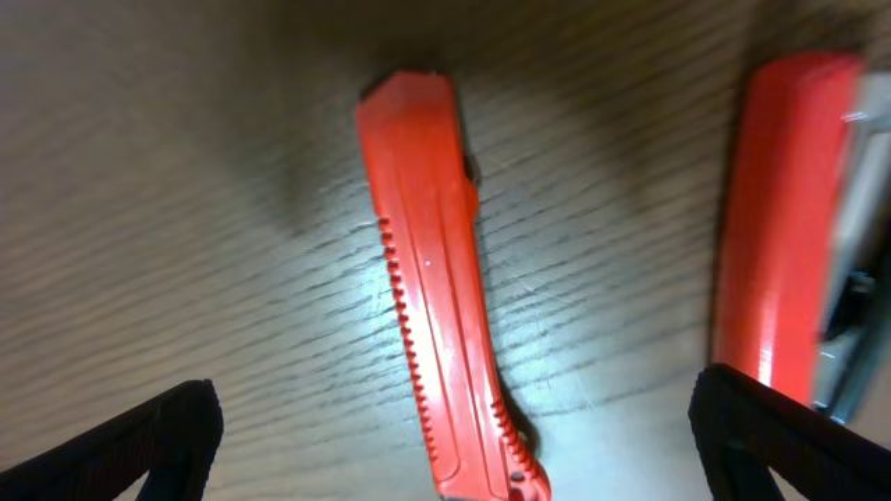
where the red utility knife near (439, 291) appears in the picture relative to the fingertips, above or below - above
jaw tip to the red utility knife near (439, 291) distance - 3.3 centimeters
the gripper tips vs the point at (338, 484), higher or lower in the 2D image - higher
